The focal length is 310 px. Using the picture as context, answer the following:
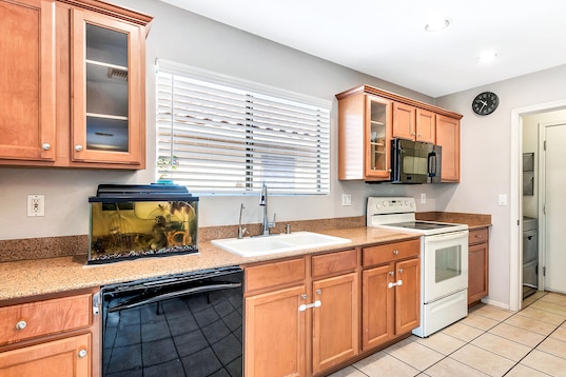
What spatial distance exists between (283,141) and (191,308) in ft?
5.03

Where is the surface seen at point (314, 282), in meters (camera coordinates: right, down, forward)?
(0.20, 0.59, 1.92)

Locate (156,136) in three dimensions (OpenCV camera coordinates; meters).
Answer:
(-0.82, -0.34, 2.01)

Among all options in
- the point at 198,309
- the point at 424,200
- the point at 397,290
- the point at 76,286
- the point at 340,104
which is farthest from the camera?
the point at 424,200

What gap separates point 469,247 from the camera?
3111mm

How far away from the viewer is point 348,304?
2098 millimetres

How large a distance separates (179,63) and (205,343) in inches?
67.9

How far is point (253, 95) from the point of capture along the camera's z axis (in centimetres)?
241

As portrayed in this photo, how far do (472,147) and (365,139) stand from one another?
1.71 m

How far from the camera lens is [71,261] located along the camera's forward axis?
160 centimetres

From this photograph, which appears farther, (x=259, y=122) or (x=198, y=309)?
(x=259, y=122)

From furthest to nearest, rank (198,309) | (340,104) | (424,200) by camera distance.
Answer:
1. (424,200)
2. (340,104)
3. (198,309)

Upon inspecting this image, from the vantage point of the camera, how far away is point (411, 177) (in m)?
2.99

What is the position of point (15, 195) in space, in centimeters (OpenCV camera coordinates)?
(-138, 4, 162)

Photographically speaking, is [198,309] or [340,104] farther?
[340,104]

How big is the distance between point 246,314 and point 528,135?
14.0 feet

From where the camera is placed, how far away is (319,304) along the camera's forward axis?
6.36 ft

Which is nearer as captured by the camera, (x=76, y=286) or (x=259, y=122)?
(x=76, y=286)

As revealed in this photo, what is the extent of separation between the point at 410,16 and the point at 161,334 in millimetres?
2448

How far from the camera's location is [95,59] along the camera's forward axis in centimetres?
158

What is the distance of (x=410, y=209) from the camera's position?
11.1 feet

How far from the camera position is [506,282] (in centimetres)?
322

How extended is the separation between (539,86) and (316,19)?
247 centimetres
